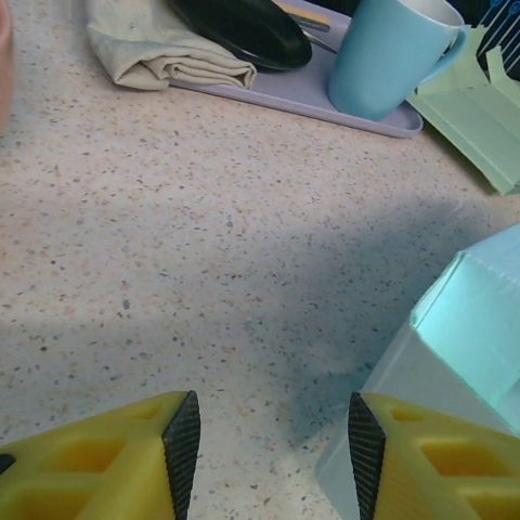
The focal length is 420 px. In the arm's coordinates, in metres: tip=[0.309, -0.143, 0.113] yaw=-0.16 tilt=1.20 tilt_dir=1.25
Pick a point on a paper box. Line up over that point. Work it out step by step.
Paper box: pixel (495, 313)
Where the gripper would land: (176, 498)
Offset right in the image ≈ 0.075 m
Offset up in the image ≈ 0.042 m
Image right, in the arm's axes = (cos(yaw), sin(yaw)) = (cos(-0.16), sin(-0.16)) = (0.987, -0.159)
Image up, in the arm's axes = (-sin(yaw), cos(yaw)) = (0.159, 0.987)
Move = offset right × image right + offset up × image up = 0.075 × (0.987, -0.159) + 0.042 × (0.159, 0.987) = (0.081, 0.030) m
Target = tip + move = (0.309, -0.143) + (0.081, 0.030) = (0.390, -0.113) m
Length of the move = √(0.081² + 0.030²) = 0.086 m
Already lined up (within 0.02 m)? 0.086 ≥ 0.02, so no
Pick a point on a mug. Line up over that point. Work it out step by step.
Mug: pixel (389, 53)
Where the gripper would land: (176, 498)
Offset right in the image ≈ 0.105 m
Offset up in the image ≈ 0.309 m
Image right, in the arm's axes = (cos(yaw), sin(yaw)) = (cos(-0.16), sin(-0.16)) = (0.987, -0.159)
Image up, in the arm's axes = (-sin(yaw), cos(yaw)) = (0.159, 0.987)
Move = offset right × image right + offset up × image up = 0.105 × (0.987, -0.159) + 0.309 × (0.159, 0.987) = (0.153, 0.288) m
Target = tip + move = (0.309, -0.143) + (0.153, 0.288) = (0.462, 0.145) m
Length of the move = √(0.153² + 0.288²) = 0.326 m
Already lined up (within 0.02 m)? 0.326 ≥ 0.02, so no
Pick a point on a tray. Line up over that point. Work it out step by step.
Tray: pixel (290, 95)
Where the gripper would land: (176, 498)
Offset right in the image ≈ 0.050 m
Offset up in the image ≈ 0.319 m
Image right, in the arm's axes = (cos(yaw), sin(yaw)) = (cos(-0.16), sin(-0.16)) = (0.987, -0.159)
Image up, in the arm's axes = (-sin(yaw), cos(yaw)) = (0.159, 0.987)
Move = offset right × image right + offset up × image up = 0.050 × (0.987, -0.159) + 0.319 × (0.159, 0.987) = (0.100, 0.307) m
Target = tip + move = (0.309, -0.143) + (0.100, 0.307) = (0.409, 0.164) m
Length of the move = √(0.100² + 0.307²) = 0.323 m
Already lined up (within 0.02 m)? 0.323 ≥ 0.02, so no
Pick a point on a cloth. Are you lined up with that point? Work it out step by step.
Cloth: pixel (154, 48)
Where the gripper would land: (176, 498)
Offset right in the image ≈ -0.065 m
Offset up in the image ≈ 0.253 m
Image right, in the arm's axes = (cos(yaw), sin(yaw)) = (cos(-0.16), sin(-0.16)) = (0.987, -0.159)
Image up, in the arm's axes = (-sin(yaw), cos(yaw)) = (0.159, 0.987)
Move = offset right × image right + offset up × image up = -0.065 × (0.987, -0.159) + 0.253 × (0.159, 0.987) = (-0.024, 0.260) m
Target = tip + move = (0.309, -0.143) + (-0.024, 0.260) = (0.285, 0.117) m
Length of the move = √((-0.024)² + 0.260²) = 0.261 m
Lined up (within 0.02 m)? 0.261 ≥ 0.02, so no
